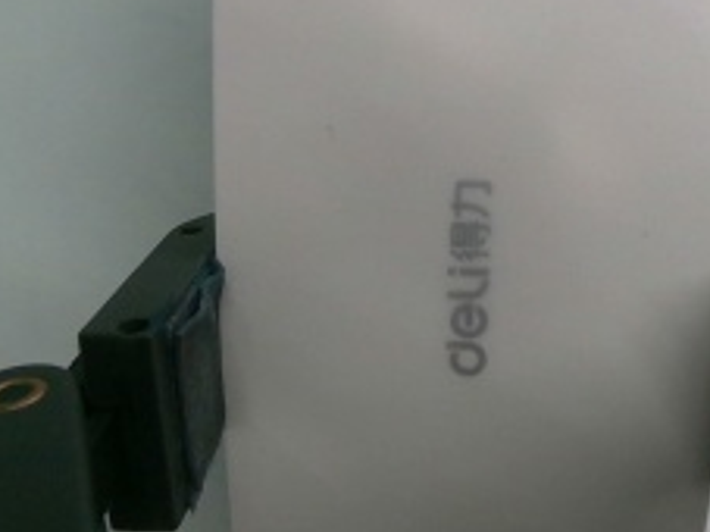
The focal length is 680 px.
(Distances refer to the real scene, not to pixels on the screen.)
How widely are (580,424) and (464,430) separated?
0.048ft

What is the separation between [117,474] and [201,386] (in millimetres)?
13

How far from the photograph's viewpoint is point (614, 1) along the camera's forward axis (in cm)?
7.7

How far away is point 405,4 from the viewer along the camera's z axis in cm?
7.9

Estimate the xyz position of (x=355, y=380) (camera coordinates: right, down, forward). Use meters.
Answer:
(0.000, 0.014, 0.087)

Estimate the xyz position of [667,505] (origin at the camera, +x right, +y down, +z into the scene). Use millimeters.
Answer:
(41, 31, 86)

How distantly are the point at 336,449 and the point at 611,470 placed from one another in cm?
3.5

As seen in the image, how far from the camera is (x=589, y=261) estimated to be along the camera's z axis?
0.267 ft

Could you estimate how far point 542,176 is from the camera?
0.080 metres

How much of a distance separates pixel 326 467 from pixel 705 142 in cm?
6.2

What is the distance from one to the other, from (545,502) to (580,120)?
0.049m

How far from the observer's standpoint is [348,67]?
0.081 m

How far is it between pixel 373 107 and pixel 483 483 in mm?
49

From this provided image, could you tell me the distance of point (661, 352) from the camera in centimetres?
8.2

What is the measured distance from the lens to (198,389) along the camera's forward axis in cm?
8.0

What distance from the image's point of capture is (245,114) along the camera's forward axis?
0.272ft

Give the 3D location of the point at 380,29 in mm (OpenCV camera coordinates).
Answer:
(3, -28, 80)

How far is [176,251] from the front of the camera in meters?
0.089
